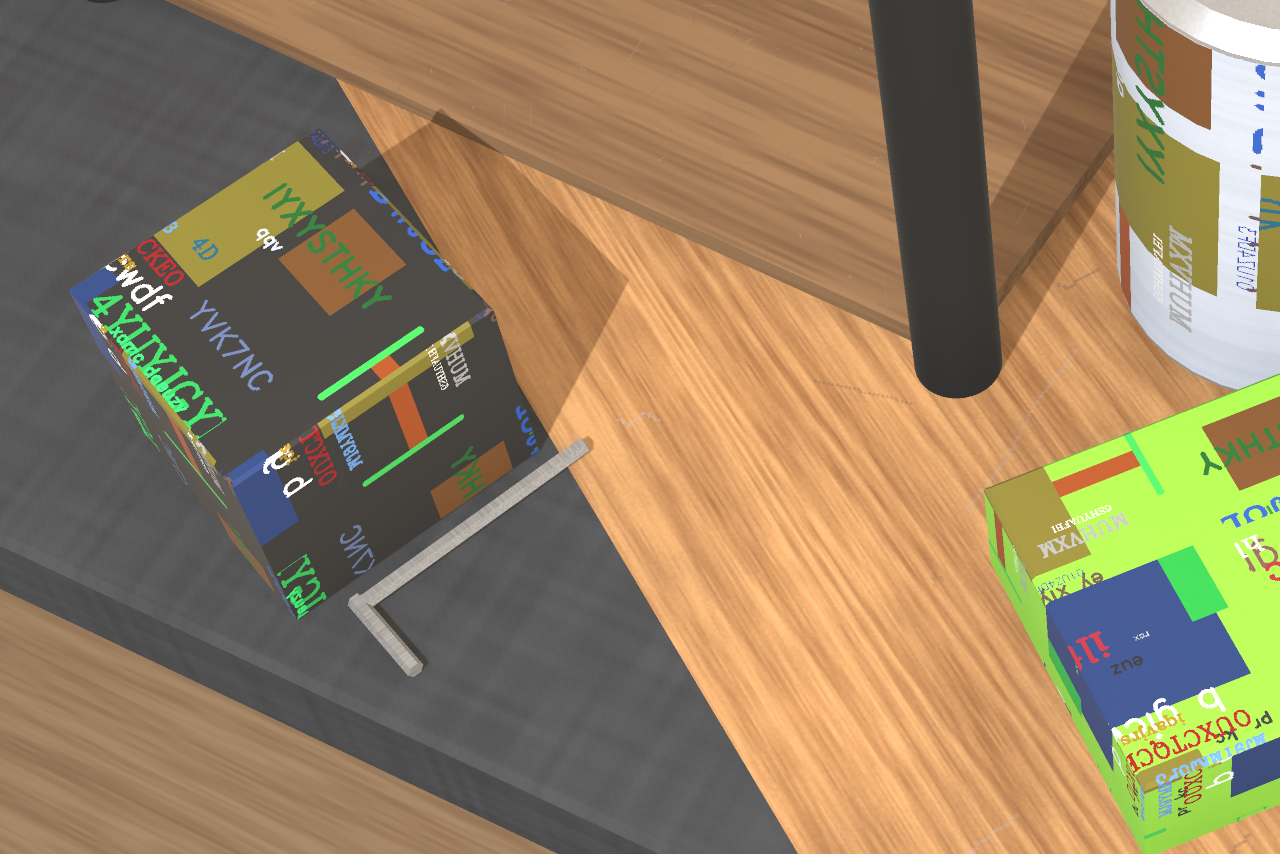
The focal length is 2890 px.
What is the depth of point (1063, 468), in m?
0.552
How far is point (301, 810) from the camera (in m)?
1.655
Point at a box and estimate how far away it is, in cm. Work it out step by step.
Location: (310, 369)
Opposite edges: (201, 204), (427, 527)
Size in pixels = √((427 - 201)² + (527 - 204)²) = 394 px
True size ≈ 8.1 cm
Depth = focal length × true size / size in pixels = 2890 × 8.1 / 394 = 59.4 cm
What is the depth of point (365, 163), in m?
0.661
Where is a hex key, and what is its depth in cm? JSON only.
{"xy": [444, 547], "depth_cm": 59.5}
